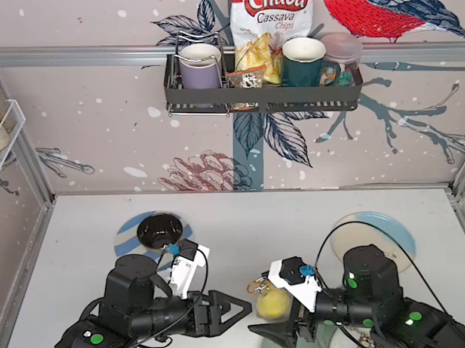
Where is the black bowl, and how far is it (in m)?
(154, 226), 1.076 m
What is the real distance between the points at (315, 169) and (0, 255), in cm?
89.3
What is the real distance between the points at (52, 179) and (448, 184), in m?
1.16
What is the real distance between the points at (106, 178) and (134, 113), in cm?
23.7
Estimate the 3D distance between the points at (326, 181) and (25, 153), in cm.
82.8
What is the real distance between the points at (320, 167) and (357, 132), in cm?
13.9
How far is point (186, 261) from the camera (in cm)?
67.2
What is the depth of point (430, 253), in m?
1.09
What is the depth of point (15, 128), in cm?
92.8
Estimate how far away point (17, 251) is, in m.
1.16
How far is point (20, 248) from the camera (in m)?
1.16
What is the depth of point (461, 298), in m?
1.02
